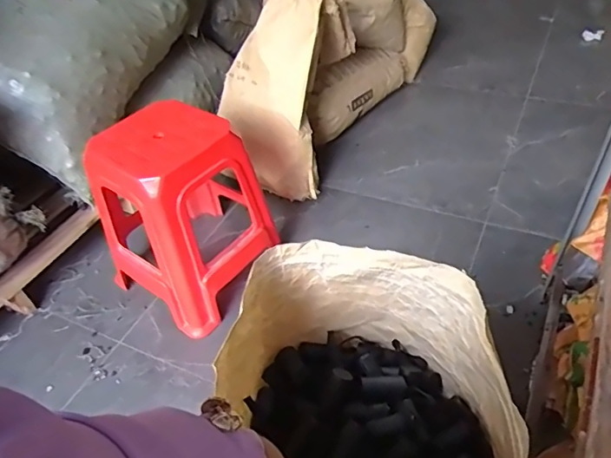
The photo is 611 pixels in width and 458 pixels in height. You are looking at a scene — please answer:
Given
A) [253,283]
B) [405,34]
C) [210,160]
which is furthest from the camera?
[405,34]

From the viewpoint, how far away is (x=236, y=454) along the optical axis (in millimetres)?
306

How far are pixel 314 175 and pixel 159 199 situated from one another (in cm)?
72.7

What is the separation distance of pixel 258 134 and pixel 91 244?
681 millimetres

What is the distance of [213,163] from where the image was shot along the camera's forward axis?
4.090 feet

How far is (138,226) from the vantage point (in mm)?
1618

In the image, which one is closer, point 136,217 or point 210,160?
point 210,160

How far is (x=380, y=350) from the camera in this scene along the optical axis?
0.79m

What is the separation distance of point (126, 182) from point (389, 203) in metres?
0.94

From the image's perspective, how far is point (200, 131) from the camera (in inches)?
50.53

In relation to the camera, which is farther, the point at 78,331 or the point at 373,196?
the point at 373,196

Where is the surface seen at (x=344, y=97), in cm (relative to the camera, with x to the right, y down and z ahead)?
(15.8, -52.5, 199.7)

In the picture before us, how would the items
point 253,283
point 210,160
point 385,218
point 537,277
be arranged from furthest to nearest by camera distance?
point 385,218 → point 537,277 → point 210,160 → point 253,283

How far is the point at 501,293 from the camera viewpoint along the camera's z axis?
139.6cm

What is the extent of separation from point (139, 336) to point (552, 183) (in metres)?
1.48

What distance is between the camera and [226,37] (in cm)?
231.1

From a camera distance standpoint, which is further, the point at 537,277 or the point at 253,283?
the point at 537,277

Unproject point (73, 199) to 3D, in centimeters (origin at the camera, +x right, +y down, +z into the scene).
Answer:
(-81.3, -10.2, 175.2)

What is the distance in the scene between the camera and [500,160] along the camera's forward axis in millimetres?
1902

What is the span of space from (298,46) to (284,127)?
0.887ft

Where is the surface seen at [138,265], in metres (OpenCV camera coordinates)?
(-0.467, 0.103, 1.399)

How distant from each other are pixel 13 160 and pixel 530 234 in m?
1.63

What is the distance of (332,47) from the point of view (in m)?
1.82
